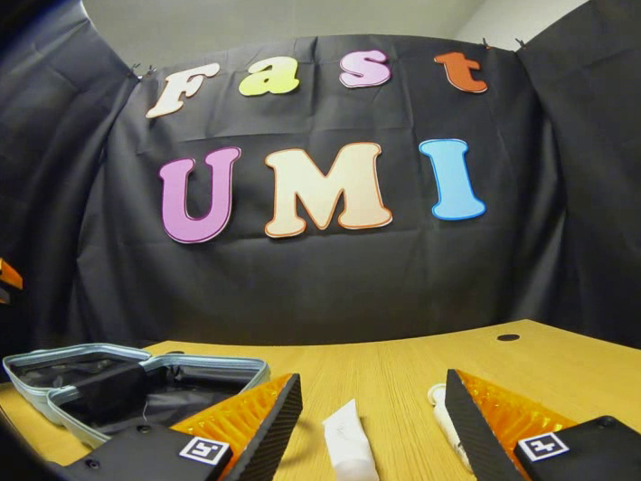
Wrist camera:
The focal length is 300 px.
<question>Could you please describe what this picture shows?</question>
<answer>A gripper with orange fingers is over a wooden table holding an open dark pouch with light blue edging and some white items, in front of a black curtain with colourful letters.</answer>
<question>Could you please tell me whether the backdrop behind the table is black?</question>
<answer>Yes, the backdrop is black.</answer>
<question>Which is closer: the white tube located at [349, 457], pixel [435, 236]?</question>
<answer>white tube located at [349, 457]</answer>
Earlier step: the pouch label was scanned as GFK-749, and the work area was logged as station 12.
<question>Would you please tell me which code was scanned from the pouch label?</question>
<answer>The scanned code was GFK-749.</answer>
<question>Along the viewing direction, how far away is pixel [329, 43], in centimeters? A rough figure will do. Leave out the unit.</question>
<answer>108</answer>
